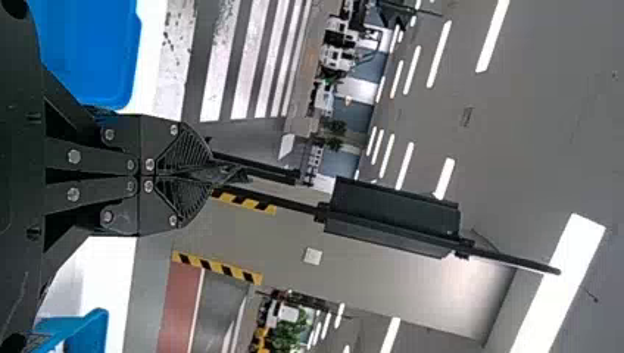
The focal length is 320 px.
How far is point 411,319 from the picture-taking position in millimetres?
2481

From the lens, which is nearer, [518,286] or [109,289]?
[109,289]

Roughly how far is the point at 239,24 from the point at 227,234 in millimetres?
1843

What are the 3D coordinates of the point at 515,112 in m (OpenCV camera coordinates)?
(1.847, -0.566, 2.873)

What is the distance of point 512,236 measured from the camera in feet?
8.157

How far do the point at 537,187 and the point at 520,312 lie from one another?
35.66 inches

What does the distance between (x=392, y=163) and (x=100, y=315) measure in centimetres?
736.5

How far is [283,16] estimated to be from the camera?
414.9cm

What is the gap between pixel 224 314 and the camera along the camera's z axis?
5399 millimetres

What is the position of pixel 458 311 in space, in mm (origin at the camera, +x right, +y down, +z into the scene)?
(1123, 1054, 2437)

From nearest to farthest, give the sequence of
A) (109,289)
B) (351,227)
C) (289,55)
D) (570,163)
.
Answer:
(109,289)
(351,227)
(570,163)
(289,55)

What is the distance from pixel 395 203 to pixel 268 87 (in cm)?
309.9

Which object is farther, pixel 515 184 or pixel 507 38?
pixel 507 38

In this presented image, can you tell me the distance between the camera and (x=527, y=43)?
2963 millimetres

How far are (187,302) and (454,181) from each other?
3.414 meters

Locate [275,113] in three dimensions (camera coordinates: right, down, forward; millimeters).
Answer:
(-598, -990, 5194)

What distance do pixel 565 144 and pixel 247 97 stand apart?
114.71 inches

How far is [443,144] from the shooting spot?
4.474m

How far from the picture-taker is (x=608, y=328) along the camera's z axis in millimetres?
1571

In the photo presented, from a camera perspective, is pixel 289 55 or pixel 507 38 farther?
pixel 289 55

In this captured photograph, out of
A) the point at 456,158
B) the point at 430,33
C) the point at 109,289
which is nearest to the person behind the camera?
the point at 109,289

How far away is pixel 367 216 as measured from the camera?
170.1 cm

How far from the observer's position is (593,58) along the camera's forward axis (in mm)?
2113
